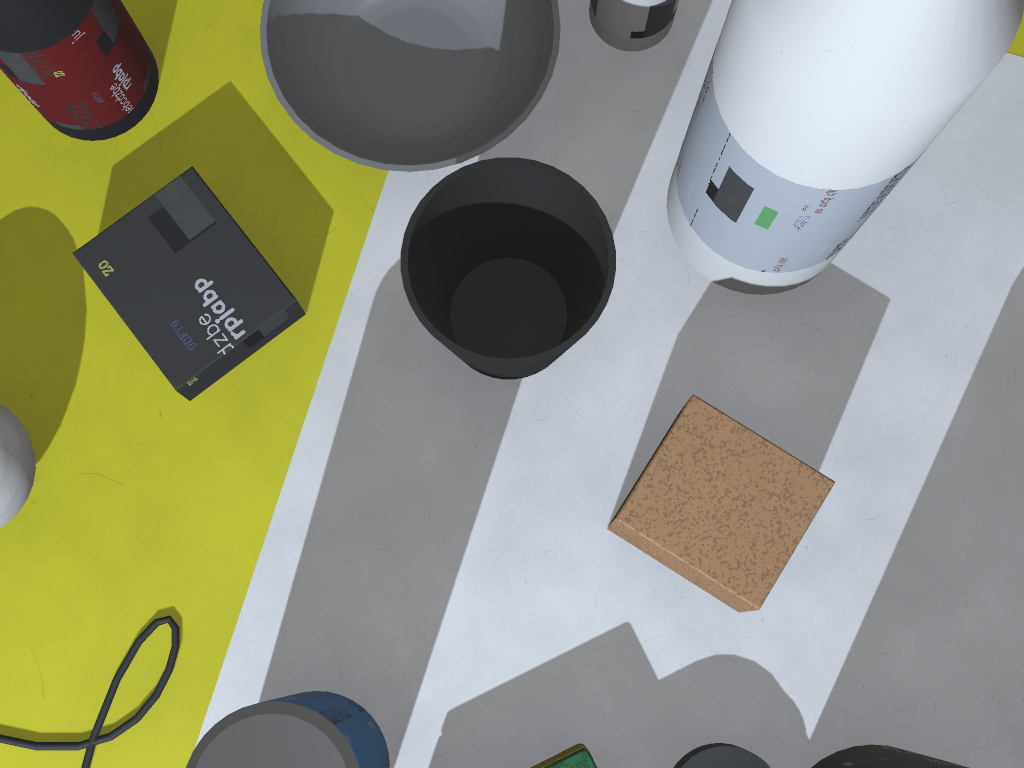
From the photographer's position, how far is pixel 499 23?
2.206 ft

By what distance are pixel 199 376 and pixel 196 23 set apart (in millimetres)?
184

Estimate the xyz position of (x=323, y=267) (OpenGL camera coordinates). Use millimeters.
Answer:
(-90, 56, -660)

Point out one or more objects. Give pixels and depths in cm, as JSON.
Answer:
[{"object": "bowl", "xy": [409, 74], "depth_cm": 67.3}, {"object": "box", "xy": [721, 506], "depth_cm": 58.5}]

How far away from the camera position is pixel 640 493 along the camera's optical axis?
0.59 meters

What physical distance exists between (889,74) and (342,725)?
30.4 cm

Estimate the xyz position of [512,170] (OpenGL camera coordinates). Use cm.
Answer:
(0.0, 8.8, -57.1)

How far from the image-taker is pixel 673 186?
63.7 centimetres

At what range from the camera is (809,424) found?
646 millimetres

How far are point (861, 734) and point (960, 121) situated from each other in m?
0.30

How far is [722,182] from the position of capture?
0.55m

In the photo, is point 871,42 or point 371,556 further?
point 371,556

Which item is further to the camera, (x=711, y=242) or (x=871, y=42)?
(x=711, y=242)

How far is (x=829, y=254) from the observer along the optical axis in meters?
0.61

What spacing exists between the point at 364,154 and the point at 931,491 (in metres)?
0.31

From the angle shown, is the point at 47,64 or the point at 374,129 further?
the point at 374,129

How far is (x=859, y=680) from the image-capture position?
62.4 cm

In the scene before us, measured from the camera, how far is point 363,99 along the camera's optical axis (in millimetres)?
671
